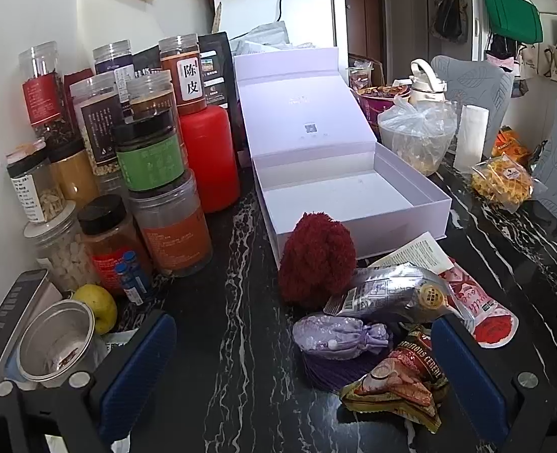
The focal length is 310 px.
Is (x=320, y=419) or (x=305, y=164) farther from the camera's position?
(x=305, y=164)

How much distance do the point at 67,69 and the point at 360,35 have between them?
400.1cm

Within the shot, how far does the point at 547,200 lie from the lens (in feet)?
1.807

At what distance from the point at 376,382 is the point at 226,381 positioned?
129 millimetres

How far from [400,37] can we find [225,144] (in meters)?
3.644

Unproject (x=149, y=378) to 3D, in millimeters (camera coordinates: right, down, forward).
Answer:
(-41, 48, 84)

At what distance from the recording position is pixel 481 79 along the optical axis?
72.3 cm

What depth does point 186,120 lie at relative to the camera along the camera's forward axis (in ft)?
1.316

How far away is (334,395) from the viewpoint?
22.3cm

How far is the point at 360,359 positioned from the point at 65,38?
0.583m

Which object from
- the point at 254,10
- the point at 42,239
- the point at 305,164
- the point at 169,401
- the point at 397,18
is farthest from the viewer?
the point at 397,18

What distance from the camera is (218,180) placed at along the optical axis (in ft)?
1.494

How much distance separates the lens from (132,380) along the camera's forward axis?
74 mm

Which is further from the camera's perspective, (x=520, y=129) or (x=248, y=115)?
(x=520, y=129)

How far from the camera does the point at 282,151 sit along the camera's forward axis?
50.1cm

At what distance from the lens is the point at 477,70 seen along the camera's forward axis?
2.473 ft

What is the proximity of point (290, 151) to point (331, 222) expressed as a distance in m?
0.274

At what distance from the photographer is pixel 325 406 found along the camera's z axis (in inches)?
8.47

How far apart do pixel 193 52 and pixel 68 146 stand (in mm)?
213

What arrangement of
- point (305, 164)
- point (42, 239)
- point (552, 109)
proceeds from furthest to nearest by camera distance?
point (552, 109) > point (305, 164) > point (42, 239)

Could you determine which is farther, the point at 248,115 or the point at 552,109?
the point at 552,109

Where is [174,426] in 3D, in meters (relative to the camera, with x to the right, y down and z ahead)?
(-0.089, 0.165, 0.208)

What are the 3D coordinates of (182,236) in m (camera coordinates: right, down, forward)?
(-0.108, 0.011, 0.337)
